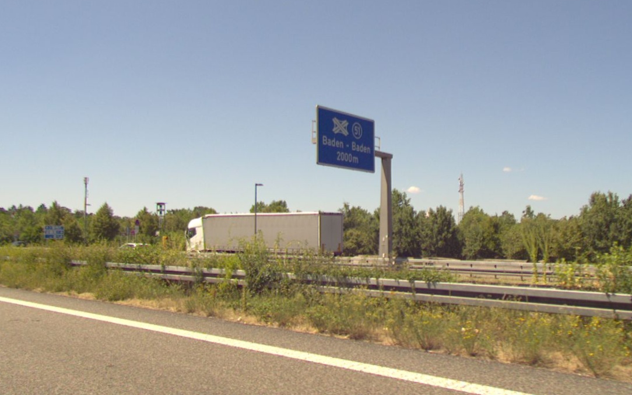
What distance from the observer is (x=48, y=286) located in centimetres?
1555

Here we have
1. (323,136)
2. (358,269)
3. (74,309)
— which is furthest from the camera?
(323,136)

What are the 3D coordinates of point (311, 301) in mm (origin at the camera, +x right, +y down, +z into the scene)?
(-74, 1668, 9513)

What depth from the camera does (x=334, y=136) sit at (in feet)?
101

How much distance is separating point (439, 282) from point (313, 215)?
109 ft

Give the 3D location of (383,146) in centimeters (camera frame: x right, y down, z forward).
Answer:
(386, -279, 3296)

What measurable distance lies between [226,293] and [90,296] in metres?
4.11

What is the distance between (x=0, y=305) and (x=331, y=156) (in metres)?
19.8

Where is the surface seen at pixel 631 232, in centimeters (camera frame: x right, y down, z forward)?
(2127, 225, 3830)

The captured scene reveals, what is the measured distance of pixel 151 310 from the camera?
11723mm

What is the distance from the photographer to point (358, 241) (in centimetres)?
5540

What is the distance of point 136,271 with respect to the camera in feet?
47.4

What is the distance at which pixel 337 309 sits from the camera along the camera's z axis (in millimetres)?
9370

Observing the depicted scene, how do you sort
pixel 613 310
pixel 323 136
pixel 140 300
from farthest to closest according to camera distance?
pixel 323 136
pixel 140 300
pixel 613 310

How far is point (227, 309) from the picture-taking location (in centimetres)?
1126

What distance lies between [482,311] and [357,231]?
52.1 meters

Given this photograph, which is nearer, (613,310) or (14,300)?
(613,310)

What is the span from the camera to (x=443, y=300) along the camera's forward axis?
8478 mm

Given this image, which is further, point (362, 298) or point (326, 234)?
point (326, 234)

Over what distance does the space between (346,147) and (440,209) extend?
2166 centimetres

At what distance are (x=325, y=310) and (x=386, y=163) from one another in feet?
82.8

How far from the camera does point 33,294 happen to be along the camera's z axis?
15240 millimetres

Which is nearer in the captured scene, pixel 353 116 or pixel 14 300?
pixel 14 300
